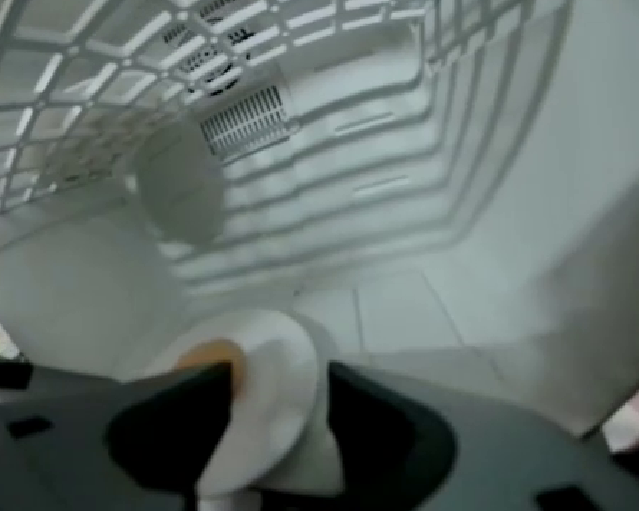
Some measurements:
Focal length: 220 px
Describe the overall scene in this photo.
A gripper with dark fingertips reaches into a pale, enclosed compartment that looks like the inside of a refrigerator or freezer. A round white item with an orange-tan patch sits between the fingertips. The walls have molded ridges and slotted openings, and an open lattice spans the upper left.
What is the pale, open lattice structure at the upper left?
A grid-like rack
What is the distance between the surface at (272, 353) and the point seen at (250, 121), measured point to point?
206 mm
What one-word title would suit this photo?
Reaching
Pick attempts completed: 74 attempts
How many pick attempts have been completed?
74 attempts have been completed.
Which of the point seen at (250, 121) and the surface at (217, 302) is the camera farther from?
the surface at (217, 302)
